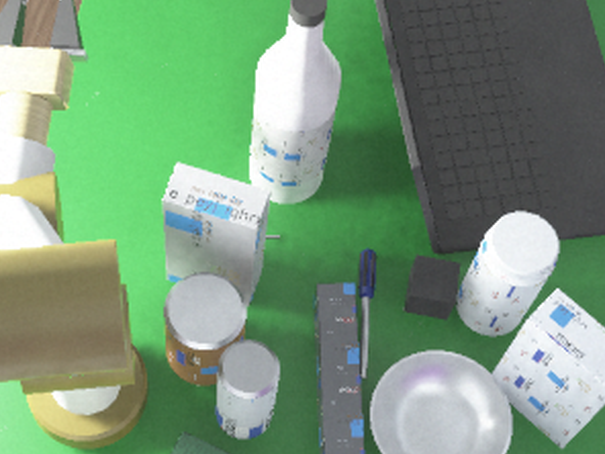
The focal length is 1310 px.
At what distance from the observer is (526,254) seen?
3.792 feet

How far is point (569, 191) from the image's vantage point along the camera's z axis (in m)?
1.347

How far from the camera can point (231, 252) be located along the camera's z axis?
1.177 metres

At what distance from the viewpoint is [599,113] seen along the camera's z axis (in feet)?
4.552

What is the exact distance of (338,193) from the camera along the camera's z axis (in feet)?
4.397

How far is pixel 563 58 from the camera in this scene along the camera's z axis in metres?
1.413

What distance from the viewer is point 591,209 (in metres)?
1.340

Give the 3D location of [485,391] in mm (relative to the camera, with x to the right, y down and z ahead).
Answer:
(171, 155, 1241)

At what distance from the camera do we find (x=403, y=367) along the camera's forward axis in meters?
1.237

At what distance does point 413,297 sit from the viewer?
125.5cm
